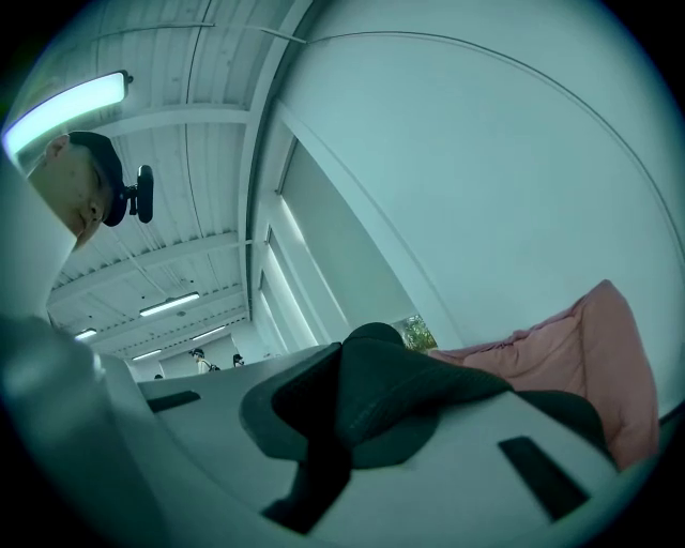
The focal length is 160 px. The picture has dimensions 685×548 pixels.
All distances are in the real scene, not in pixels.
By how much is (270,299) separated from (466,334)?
11.550ft

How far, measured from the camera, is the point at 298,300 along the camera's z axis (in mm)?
2114

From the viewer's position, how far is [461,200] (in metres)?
0.383

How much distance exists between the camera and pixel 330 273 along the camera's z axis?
4.256 ft

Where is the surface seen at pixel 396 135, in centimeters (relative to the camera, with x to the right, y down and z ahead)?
(17.8, -46.6, 45.2)

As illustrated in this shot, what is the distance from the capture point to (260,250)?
2.329 metres

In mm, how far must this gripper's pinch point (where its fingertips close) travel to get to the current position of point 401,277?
532

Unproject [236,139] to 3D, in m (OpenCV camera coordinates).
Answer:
(-1.065, -1.270, 1.140)

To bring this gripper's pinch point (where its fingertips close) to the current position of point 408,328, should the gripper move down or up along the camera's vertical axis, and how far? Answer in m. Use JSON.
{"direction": "down", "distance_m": 0.347}

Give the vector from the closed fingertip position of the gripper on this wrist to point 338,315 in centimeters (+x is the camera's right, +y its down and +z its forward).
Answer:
(-4.6, 32.0, 119.0)

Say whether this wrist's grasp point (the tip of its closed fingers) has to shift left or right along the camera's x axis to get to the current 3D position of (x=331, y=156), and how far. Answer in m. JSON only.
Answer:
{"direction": "left", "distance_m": 0.061}

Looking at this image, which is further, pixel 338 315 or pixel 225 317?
pixel 225 317

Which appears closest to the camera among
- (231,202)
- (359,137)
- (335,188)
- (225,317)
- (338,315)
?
(359,137)

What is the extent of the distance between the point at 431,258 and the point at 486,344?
1.133ft

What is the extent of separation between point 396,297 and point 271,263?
203.1 cm

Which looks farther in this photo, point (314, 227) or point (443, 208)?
point (314, 227)

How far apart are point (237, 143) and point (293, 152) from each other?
0.626m

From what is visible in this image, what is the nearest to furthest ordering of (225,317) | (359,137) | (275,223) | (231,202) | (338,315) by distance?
(359,137), (338,315), (275,223), (231,202), (225,317)

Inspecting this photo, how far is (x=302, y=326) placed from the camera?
2.077 metres

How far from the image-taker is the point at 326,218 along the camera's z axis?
1.150 meters

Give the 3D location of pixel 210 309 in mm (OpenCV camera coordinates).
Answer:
(-3757, 1120, 3671)

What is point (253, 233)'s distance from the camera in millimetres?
2192

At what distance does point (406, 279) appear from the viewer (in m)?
0.579

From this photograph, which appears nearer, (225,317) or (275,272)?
(275,272)

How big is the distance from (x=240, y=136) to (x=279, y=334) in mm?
3848

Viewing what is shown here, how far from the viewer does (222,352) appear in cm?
410.3

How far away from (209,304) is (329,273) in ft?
13.184
